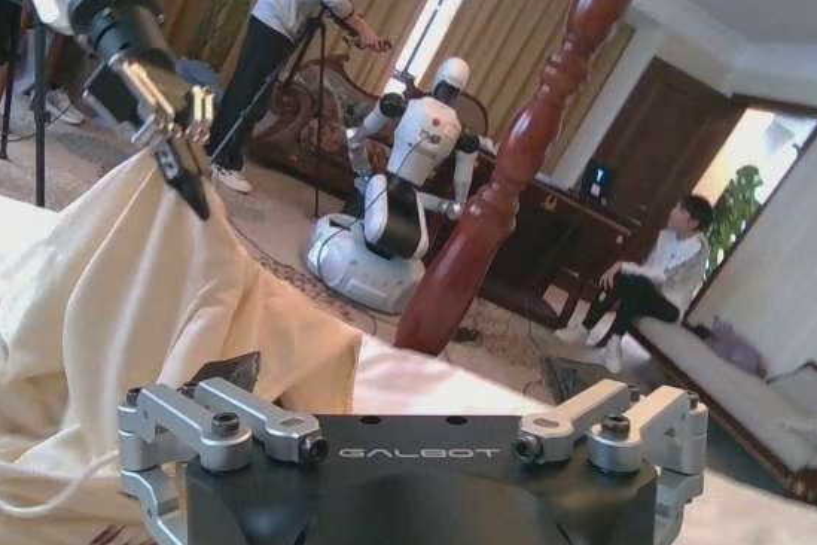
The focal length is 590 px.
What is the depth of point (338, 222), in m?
2.75
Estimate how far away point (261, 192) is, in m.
3.33
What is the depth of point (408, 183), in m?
2.74
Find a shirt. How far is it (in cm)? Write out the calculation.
Location: (673, 267)
Opposite edges: (656, 285), (698, 232)
Size in pixels = √((698 − 656)² + (285 − 232)²) = 68 px
Physical size ≈ 42.9 cm
Depth = focal length × physical size ÷ size in pixels = 590 × 42.9 ÷ 68 = 372.2 cm
